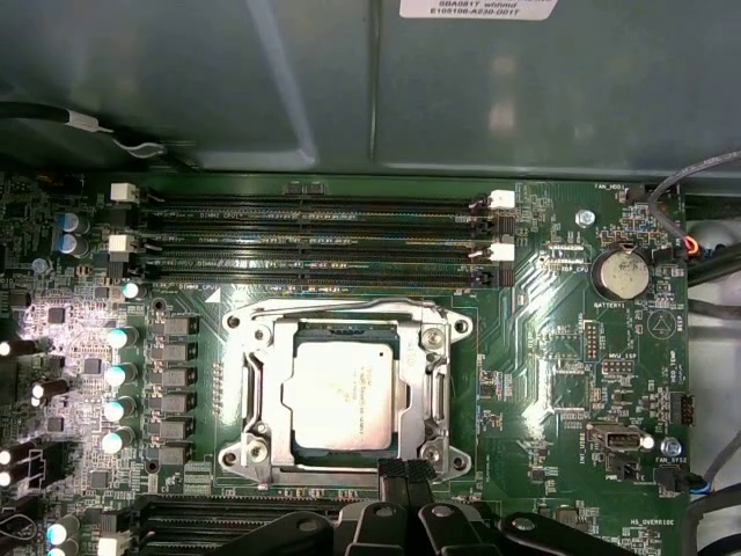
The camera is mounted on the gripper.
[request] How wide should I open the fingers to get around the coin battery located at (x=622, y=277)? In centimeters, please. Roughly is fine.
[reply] roughly 2 cm
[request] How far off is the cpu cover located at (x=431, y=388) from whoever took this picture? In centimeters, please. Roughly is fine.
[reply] It's roughly 18 cm from the lens.
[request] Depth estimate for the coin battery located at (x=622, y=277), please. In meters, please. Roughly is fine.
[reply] That's 0.19 m.
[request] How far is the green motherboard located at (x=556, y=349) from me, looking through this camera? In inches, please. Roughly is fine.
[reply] Close to 7 in.
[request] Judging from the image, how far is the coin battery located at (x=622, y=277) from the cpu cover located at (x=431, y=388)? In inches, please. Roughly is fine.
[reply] Somewhere around 4 in.
